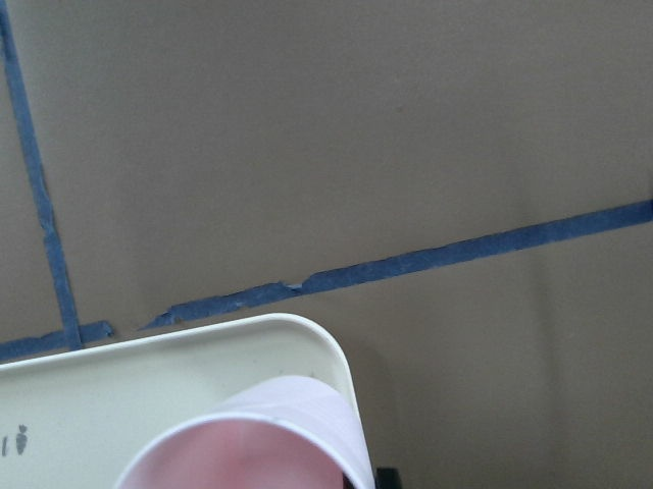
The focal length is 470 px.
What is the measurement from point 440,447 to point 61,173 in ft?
0.816

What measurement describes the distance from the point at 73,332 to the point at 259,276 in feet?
0.368

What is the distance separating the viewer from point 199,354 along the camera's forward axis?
0.814 feet

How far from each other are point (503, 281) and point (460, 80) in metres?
0.099

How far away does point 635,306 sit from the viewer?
0.218m

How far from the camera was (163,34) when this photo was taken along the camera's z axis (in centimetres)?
25.2

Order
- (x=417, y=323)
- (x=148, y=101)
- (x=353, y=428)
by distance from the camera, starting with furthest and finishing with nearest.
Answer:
(x=148, y=101) → (x=417, y=323) → (x=353, y=428)

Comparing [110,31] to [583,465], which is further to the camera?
[110,31]

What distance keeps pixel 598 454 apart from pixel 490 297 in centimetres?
8.9

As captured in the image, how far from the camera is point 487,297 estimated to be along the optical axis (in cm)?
22.8

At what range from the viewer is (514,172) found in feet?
0.740

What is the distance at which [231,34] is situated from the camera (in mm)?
246

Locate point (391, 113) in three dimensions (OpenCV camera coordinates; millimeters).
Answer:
(32, -64, 234)

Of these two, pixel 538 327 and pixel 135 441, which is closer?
pixel 538 327

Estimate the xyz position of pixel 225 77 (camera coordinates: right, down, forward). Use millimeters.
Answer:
(-53, -87, 247)

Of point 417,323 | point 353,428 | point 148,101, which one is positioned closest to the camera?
point 353,428

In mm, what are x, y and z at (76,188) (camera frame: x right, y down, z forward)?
(-139, -30, 261)

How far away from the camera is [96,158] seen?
0.259 metres

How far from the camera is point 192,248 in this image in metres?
0.251

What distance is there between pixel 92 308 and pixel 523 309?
226mm

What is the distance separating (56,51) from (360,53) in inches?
6.69

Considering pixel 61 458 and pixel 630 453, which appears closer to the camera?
pixel 630 453

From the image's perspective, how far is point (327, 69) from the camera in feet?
0.784
